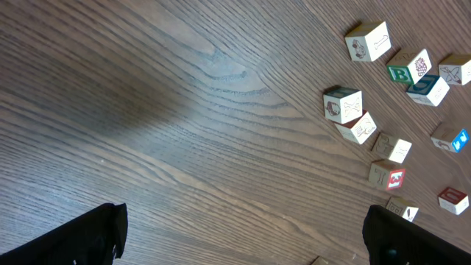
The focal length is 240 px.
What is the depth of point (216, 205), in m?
0.280
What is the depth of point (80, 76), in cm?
19.4
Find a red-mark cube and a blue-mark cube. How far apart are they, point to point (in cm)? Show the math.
Red-mark cube: at (453, 200), depth ≈ 42.9 cm
Blue-mark cube: at (451, 138), depth ≈ 35.7 cm
Difference in the image plane ≈ 13.3 cm
Depth difference = 42.9 - 35.7 = 7.2 cm
Distance = √(difference in the image plane² + depth difference²) = √(13.3² + 7.2²) = 15.1 cm
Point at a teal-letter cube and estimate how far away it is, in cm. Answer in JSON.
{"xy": [428, 90], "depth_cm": 30.5}
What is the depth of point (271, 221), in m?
0.319
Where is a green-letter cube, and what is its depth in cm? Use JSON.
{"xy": [401, 73], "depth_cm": 29.2}
